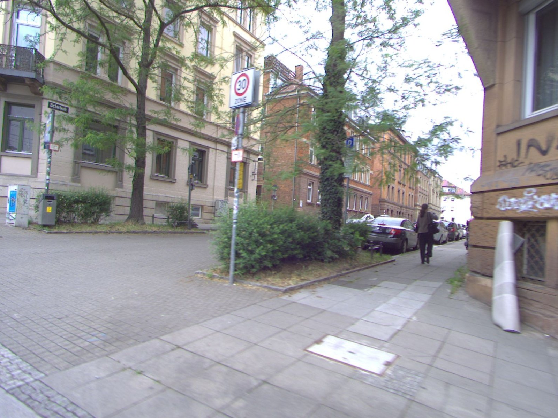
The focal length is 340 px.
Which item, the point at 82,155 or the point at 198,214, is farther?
the point at 198,214

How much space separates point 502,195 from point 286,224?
3.50 meters

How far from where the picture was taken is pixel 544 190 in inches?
174

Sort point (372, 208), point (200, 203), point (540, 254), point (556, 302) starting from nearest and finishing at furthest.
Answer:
point (556, 302)
point (540, 254)
point (200, 203)
point (372, 208)

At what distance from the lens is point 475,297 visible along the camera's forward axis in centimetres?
548

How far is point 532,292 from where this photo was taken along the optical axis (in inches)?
178

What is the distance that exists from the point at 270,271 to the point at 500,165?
4.27m

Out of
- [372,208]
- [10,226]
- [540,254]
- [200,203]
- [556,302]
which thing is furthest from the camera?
[372,208]

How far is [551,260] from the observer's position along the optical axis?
433cm

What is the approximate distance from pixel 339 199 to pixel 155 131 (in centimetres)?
1250

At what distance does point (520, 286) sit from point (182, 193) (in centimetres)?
1713

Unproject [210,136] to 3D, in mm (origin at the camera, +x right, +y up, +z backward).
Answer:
(-3998, 4113, -20696)

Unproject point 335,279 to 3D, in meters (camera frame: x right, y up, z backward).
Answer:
(1.10, -1.32, -6.59)

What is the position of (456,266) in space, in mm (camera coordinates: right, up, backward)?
(4854, -1504, -9092)

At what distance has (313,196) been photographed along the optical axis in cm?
3145

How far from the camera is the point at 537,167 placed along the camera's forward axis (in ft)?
15.2

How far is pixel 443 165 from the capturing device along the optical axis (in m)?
8.12

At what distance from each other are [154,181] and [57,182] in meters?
4.42

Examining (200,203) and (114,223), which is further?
(200,203)

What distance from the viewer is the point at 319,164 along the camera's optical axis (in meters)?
8.98

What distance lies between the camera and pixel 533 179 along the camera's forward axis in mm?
4597

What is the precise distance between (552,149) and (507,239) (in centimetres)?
131

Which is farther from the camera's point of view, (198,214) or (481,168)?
(198,214)
